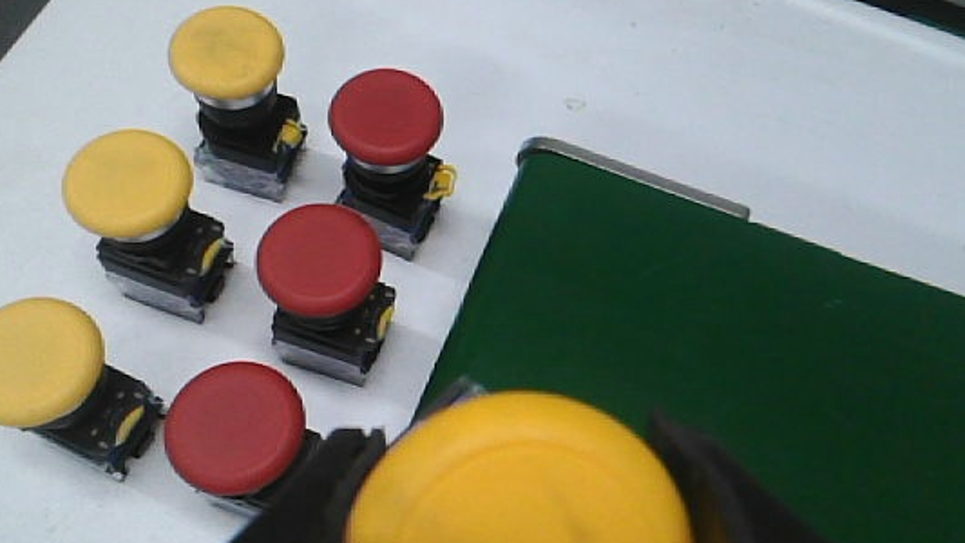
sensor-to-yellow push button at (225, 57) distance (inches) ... 12
